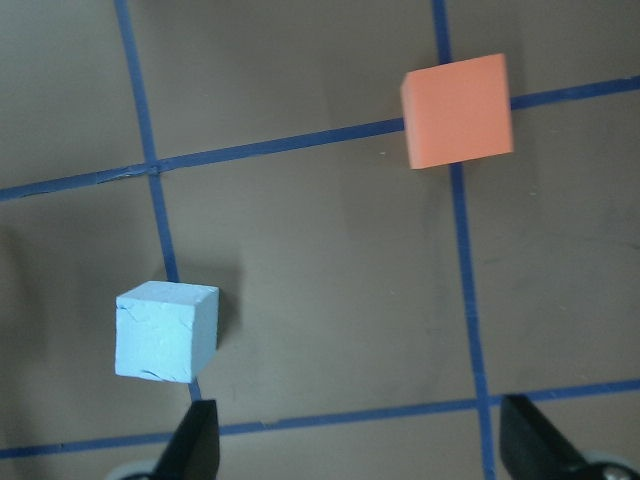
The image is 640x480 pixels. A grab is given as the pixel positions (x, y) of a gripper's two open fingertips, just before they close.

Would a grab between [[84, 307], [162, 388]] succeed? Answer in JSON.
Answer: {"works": false, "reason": "slips"}

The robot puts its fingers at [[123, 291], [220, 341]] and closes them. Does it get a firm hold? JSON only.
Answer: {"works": true}

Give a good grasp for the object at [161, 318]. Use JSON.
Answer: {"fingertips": [[135, 281], [213, 364]]}

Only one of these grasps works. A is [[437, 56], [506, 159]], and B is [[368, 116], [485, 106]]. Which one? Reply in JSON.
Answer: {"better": "A", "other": "finger_hits_object"}

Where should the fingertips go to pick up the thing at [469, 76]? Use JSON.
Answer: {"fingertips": [[395, 126], [511, 107]]}

